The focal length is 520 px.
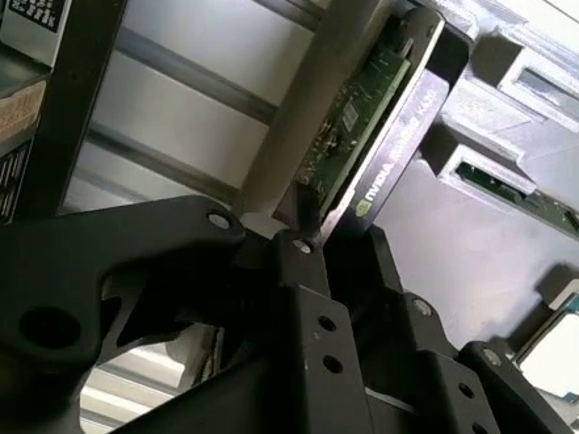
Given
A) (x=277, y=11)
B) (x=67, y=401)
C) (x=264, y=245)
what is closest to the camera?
(x=67, y=401)

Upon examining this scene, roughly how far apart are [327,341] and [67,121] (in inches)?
5.75

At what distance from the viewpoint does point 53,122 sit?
0.190m

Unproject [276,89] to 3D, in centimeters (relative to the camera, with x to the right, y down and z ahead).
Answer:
(-0.5, -4.9, 20.3)

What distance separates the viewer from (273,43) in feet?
0.643

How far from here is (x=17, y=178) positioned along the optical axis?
0.195 meters

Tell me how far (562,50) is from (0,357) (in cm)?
20.2

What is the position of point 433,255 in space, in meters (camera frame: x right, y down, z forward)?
(0.064, 0.017, 0.226)

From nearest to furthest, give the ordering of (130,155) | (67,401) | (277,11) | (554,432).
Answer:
(67,401)
(554,432)
(277,11)
(130,155)

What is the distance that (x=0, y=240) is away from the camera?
7.7cm

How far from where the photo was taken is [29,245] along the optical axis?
0.256ft

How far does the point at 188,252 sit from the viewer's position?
101 millimetres

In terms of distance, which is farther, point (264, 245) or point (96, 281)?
point (264, 245)

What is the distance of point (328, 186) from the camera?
0.491 ft

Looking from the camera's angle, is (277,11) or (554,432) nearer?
(554,432)

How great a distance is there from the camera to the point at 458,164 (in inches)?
7.23

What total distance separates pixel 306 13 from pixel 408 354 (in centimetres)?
13.5

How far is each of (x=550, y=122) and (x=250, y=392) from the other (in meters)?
0.175

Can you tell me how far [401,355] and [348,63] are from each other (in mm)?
100

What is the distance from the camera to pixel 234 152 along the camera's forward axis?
0.215 metres

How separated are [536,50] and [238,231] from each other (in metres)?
0.140

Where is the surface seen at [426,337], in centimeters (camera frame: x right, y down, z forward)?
(3.0, 2.6, 11.0)

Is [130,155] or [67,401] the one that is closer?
[67,401]
